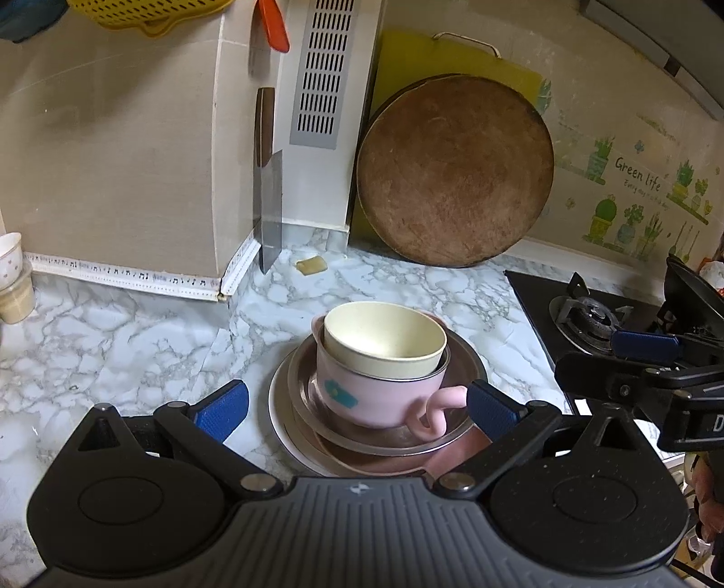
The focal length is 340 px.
Is the separation between the spot at [242, 144] and the camera under 52 centimetres?
(a) Yes
(b) No
Answer: (a)
camera to the spot at [337, 107] longer than camera to the spot at [138, 181]?
(a) Yes
(b) No
Answer: (a)
From the camera, how far is the spot at [434, 245]?
(a) 43 centimetres
(b) 29 centimetres
(c) 64 centimetres
Answer: (c)
